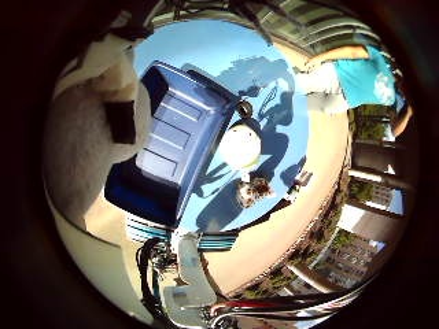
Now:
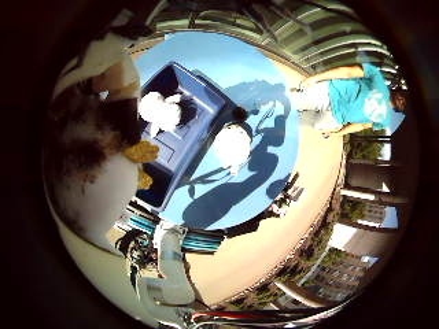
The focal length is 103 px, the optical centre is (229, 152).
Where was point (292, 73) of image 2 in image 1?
[293, 53]
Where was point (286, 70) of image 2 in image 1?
[286, 50]
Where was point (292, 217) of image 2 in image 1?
[302, 202]
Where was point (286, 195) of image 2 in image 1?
[295, 182]
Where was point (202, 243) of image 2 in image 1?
[217, 242]
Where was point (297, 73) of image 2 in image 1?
[297, 53]
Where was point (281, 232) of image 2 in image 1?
[291, 218]
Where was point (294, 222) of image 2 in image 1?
[303, 207]
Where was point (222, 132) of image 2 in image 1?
[228, 135]
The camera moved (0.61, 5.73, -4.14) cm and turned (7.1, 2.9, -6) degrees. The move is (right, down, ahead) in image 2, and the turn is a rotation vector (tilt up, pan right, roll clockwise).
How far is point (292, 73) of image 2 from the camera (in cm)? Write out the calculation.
Match in image 1: (293, 53)
Lens distortion: too large to triangulate
Depth by eye ≈ 183.3 cm
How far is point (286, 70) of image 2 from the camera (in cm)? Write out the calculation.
Match in image 1: (286, 50)
Lens distortion: too large to triangulate
Depth by eye ≈ 169.7 cm
